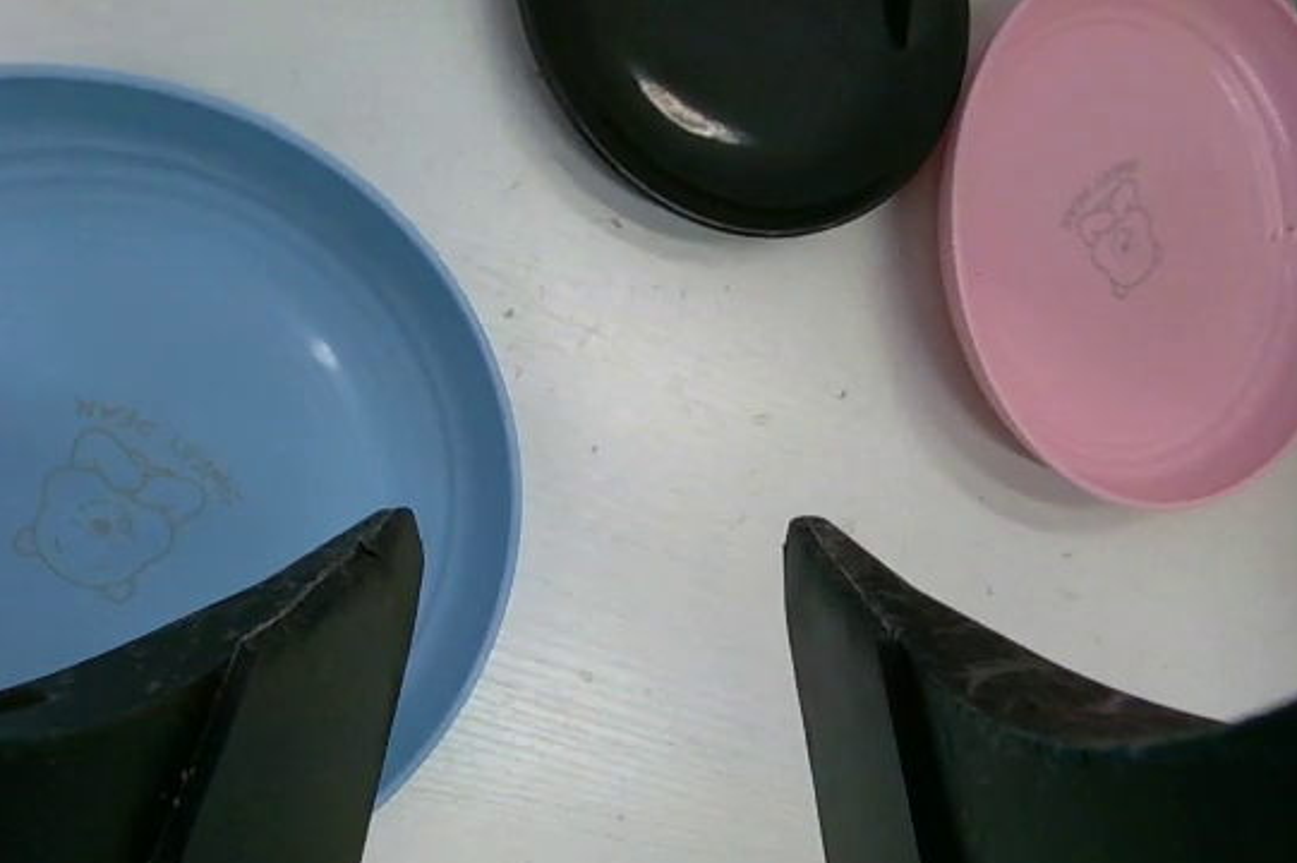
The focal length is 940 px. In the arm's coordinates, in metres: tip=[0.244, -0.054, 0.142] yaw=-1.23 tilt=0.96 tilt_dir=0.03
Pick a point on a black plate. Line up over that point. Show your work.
Black plate: at (749, 10)
Spot straight below the gripper: (445, 493)
Offset right in the picture ≈ 0.091 m
Offset up in the picture ≈ 0.145 m
Picture right, in the arm's axes = (cos(yaw), sin(yaw)) = (cos(-1.23), sin(-1.23)) = (0.334, -0.942)
Picture up, in the arm's axes = (-sin(yaw), cos(yaw)) = (0.942, 0.334)
Move = offset right × picture right + offset up × picture up = 0.091 × (0.334, -0.942) + 0.145 × (0.942, 0.334) = (0.167, -0.037) m
Goal = tip + move = (0.244, -0.054) + (0.167, -0.037) = (0.411, -0.091) m
Length of the move = √(0.167² + (-0.037)²) = 0.171 m
Lined up to begin with (within 0.02 m)? 0.171 ≥ 0.02, so no
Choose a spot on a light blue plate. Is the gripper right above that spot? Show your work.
Light blue plate: at (178, 353)
Spot straight below the gripper: (445, 493)
Offset right in the picture ≈ -0.067 m
Offset up in the picture ≈ 0.036 m
Picture right, in the arm's axes = (cos(yaw), sin(yaw)) = (cos(-1.23), sin(-1.23)) = (0.334, -0.942)
Picture up, in the arm's axes = (-sin(yaw), cos(yaw)) = (0.942, 0.334)
Move = offset right × picture right + offset up × picture up = -0.067 × (0.334, -0.942) + 0.036 × (0.942, 0.334) = (0.012, 0.075) m
Goal = tip + move = (0.244, -0.054) + (0.012, 0.075) = (0.256, 0.021) m
Length of the move = √(0.012² + 0.075²) = 0.076 m
Lined up (within 0.02 m)? 0.076 ≥ 0.02, so no
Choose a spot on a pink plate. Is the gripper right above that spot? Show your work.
Pink plate: at (1154, 192)
Spot straight below the gripper: (445, 493)
Offset right in the picture ≈ 0.268 m
Offset up in the picture ≈ 0.107 m
Picture right, in the arm's axes = (cos(yaw), sin(yaw)) = (cos(-1.23), sin(-1.23)) = (0.334, -0.942)
Picture up, in the arm's axes = (-sin(yaw), cos(yaw)) = (0.942, 0.334)
Move = offset right × picture right + offset up × picture up = 0.268 × (0.334, -0.942) + 0.107 × (0.942, 0.334) = (0.190, -0.217) m
Goal = tip + move = (0.244, -0.054) + (0.190, -0.217) = (0.434, -0.271) m
Length of the move = √(0.190² + (-0.217)²) = 0.288 m
Lined up (within 0.02 m)? 0.288 ≥ 0.02, so no
